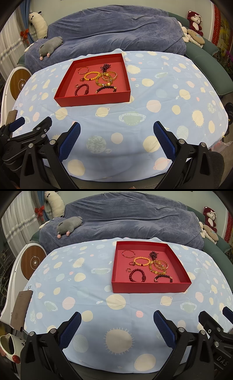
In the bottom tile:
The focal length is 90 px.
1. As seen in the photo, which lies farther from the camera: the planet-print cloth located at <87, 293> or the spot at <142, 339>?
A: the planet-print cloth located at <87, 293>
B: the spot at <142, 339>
A
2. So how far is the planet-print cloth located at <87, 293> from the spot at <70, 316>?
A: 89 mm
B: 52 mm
A
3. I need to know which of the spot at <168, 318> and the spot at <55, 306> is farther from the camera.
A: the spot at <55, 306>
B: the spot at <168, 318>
A
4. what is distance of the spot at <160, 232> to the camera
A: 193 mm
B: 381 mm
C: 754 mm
C
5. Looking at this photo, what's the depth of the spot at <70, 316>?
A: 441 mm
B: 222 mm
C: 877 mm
B
